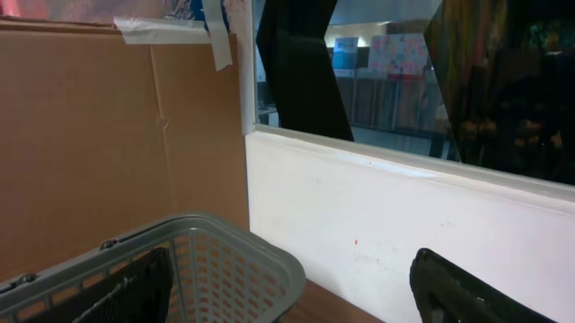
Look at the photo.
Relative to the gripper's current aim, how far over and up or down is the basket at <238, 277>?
8.6 centimeters left, 31.9 centimeters down
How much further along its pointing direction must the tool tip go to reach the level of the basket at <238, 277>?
about 28.4 centimeters
